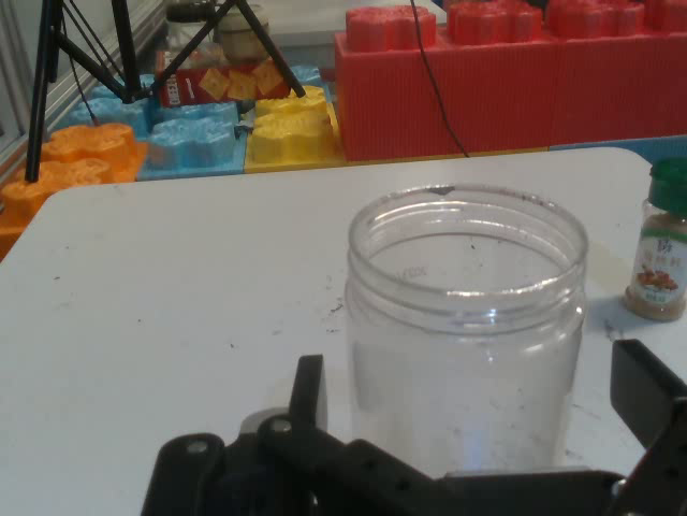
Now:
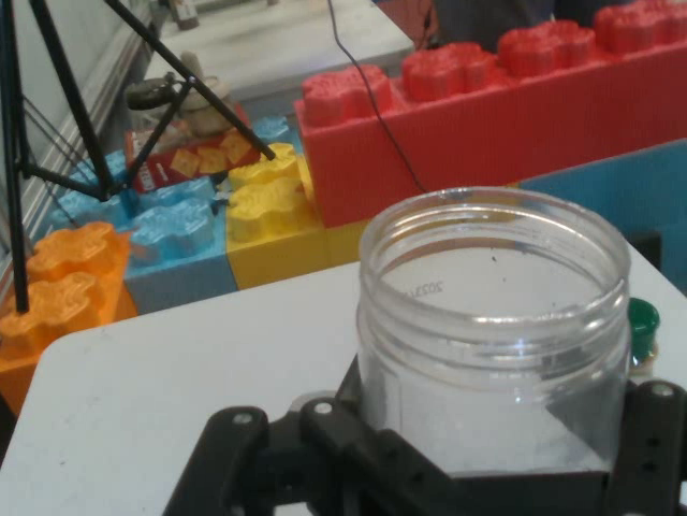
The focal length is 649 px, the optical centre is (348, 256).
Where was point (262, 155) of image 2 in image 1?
[292, 91]
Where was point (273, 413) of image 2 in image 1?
[284, 264]
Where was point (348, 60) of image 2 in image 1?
hidden
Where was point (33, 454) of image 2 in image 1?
[28, 269]
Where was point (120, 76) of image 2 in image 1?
[157, 24]
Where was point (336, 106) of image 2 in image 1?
[379, 32]
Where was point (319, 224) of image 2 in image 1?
[341, 156]
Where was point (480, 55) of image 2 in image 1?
[529, 8]
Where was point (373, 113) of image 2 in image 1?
[415, 46]
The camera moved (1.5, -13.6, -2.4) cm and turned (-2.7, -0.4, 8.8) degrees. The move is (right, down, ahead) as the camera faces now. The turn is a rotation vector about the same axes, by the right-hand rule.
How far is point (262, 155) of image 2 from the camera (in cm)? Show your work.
In image 1: (292, 91)
Lens distortion: small
Corrected for the turn = (292, 91) rotated by (2.7, 0.4, -8.8) degrees = (269, 69)
Shift in y = 69 - 155 = -86 px
Pixels from centre = 69 - 256 = -187 px
Depth = (focal length * move down - pixels from centre * move ahead) / shift = (649 * (-13.6) - (-187) * (-2.4)) / (-86) = (-8826.4 - 448.8) / (-86) = -9275.2 / (-86) = 107.9 cm
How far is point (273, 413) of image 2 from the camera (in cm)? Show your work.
In image 1: (284, 264)
Lens distortion: small
Corrected for the turn = (284, 264) rotated by (2.7, 0.4, -8.8) degrees = (288, 243)
Shift in y = 243 - 413 = -170 px
Pixels from centre = 243 - 256 = -13 px
Depth = (focal length * move down - pixels from centre * move ahead) / shift = (649 * (-13.6) - (-13) * (-2.4)) / (-170) = (-8826.4 - 31.2) / (-170) = -8857.6 / (-170) = 52.1 cm
